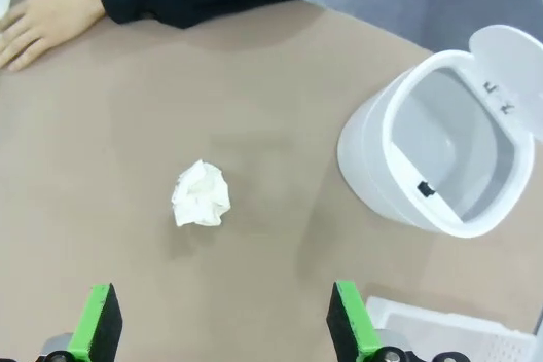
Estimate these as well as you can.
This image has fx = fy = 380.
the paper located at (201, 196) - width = 5 cm.
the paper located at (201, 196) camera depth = 35 cm.
